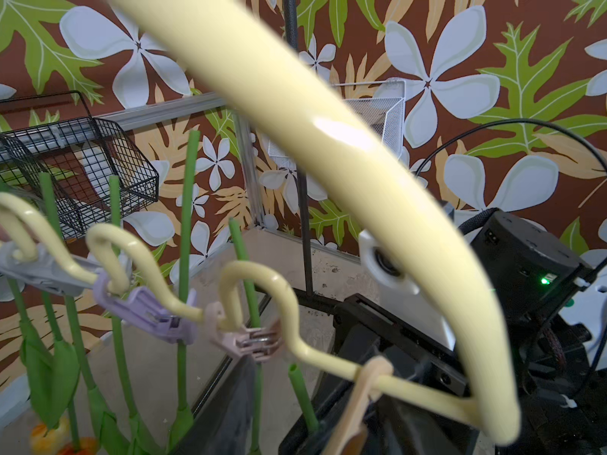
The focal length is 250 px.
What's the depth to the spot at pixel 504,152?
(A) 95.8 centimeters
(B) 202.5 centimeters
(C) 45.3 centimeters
C
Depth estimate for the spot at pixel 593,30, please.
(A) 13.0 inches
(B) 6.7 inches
A
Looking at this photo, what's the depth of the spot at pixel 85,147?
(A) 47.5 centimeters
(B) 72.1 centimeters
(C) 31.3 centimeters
A
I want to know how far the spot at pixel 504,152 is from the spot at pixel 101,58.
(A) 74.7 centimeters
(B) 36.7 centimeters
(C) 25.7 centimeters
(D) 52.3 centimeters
A
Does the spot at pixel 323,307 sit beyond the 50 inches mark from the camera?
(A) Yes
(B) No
B
